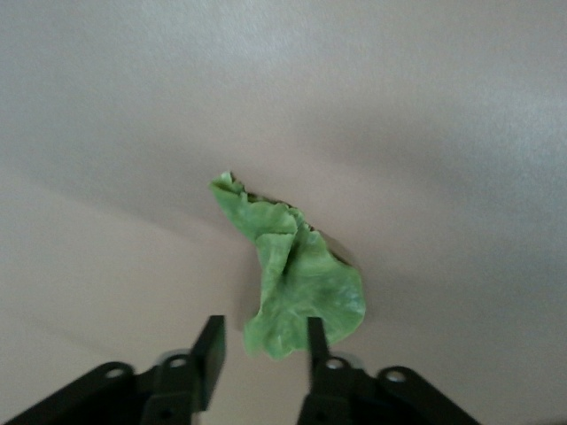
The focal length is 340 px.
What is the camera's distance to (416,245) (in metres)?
0.227

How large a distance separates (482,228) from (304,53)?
0.154 metres

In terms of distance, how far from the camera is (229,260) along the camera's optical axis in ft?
0.838

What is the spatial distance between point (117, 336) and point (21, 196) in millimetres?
140

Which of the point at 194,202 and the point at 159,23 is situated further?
the point at 194,202

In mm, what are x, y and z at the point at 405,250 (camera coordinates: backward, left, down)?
(-229, -80, 23)

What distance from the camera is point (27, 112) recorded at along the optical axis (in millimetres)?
238

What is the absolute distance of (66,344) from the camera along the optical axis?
319mm

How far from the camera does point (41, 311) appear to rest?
1.011 ft

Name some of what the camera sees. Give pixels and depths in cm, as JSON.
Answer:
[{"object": "green wrinkled lettuce", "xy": [297, 275], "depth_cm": 23.6}]

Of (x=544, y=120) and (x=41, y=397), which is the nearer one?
(x=544, y=120)

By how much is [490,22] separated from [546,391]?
10.12 inches

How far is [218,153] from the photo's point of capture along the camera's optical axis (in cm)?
22.6

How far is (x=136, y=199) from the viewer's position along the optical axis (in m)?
0.249

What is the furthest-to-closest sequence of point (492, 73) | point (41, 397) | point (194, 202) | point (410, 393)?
point (41, 397)
point (194, 202)
point (492, 73)
point (410, 393)

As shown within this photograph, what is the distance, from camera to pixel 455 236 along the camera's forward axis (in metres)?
0.221

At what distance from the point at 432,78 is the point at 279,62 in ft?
0.285

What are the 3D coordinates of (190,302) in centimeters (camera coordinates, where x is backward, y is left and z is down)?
(-27.6, 7.7, 6.9)
